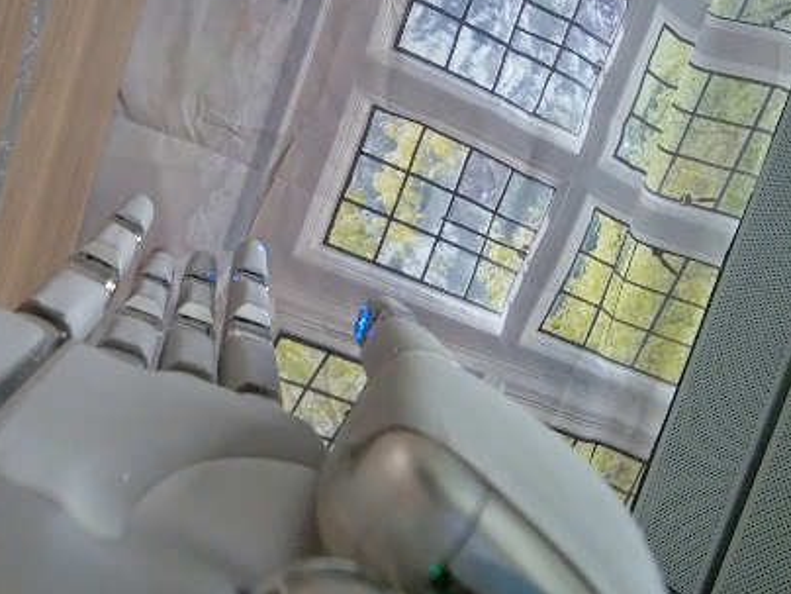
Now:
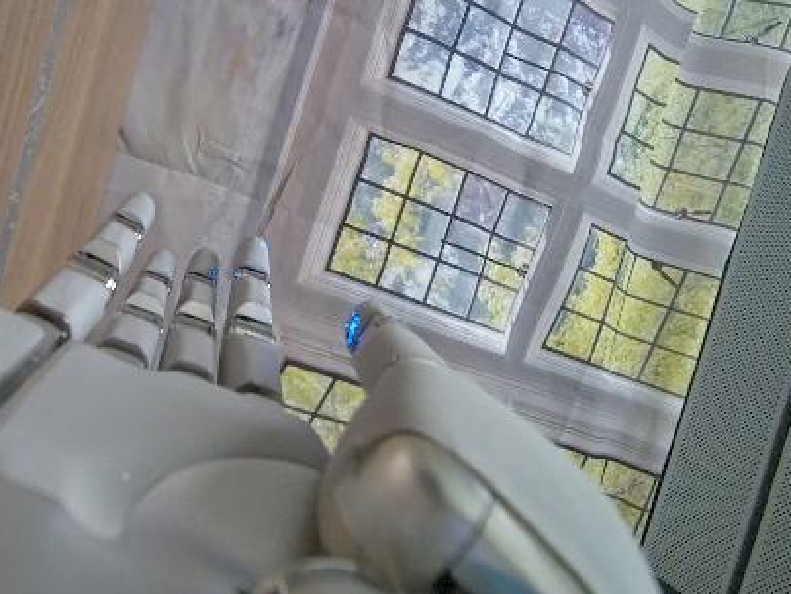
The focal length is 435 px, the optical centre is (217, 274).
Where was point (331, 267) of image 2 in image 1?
[329, 241]
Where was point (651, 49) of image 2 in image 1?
[665, 29]
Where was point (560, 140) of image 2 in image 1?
[568, 119]
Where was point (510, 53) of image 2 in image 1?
[521, 28]
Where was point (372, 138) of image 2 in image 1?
[376, 110]
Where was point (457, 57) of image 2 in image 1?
[465, 30]
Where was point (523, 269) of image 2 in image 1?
[524, 251]
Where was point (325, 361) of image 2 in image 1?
[320, 336]
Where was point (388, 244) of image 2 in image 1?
[388, 219]
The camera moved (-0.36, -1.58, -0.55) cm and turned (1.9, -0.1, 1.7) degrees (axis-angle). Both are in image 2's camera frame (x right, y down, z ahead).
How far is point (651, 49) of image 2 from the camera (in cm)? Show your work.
Match in image 1: (665, 29)
Lens distortion: small, but non-square pixels can throw off triangulation
Estimated depth ≈ 57.5 cm
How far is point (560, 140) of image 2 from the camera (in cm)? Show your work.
Match in image 1: (568, 119)
Lens distortion: small, but non-square pixels can throw off triangulation
Estimated depth ≈ 56.4 cm
